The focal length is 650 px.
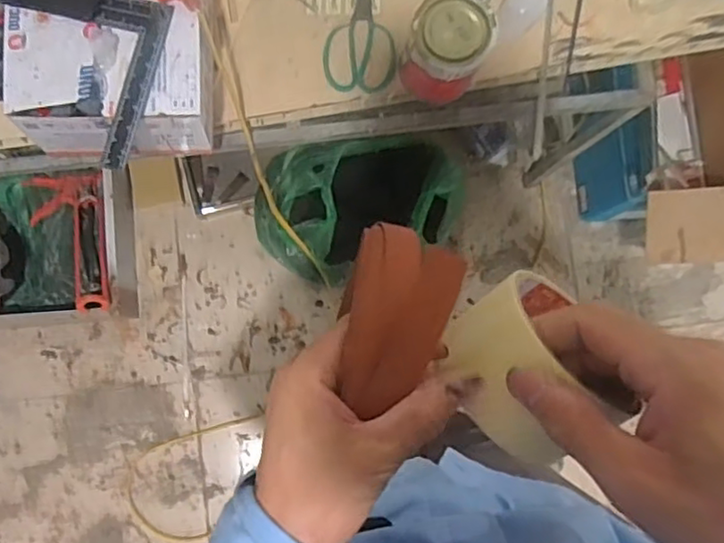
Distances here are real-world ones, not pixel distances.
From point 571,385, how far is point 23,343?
1266mm

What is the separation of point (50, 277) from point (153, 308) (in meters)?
0.22

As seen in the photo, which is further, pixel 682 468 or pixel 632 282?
pixel 632 282

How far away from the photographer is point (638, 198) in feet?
3.97

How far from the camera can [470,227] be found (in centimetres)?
140.3

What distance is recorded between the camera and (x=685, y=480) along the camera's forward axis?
0.846ft

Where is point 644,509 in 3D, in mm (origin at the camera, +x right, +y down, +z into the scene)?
(109, 94, 268)

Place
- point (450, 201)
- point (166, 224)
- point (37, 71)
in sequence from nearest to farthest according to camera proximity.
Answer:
point (37, 71) → point (450, 201) → point (166, 224)

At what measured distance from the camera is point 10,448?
1.24 meters

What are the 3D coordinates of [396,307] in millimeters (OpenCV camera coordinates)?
(14, 17, 296)

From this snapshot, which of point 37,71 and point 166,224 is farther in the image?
point 166,224

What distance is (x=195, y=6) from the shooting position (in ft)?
2.35

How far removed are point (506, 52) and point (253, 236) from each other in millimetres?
646

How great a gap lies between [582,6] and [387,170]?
0.41 m

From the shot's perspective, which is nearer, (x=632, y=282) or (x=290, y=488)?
(x=290, y=488)

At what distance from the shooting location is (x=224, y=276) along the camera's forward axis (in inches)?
52.43

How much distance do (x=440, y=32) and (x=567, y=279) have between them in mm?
736

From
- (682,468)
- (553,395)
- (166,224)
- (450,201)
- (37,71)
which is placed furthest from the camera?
(166,224)

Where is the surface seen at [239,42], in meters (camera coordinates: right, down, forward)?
(-0.170, -0.313, 0.882)

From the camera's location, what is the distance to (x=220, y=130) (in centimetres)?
88.5

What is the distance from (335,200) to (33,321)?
2.241 ft

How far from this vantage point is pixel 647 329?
0.28 meters

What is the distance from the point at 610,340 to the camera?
284 millimetres
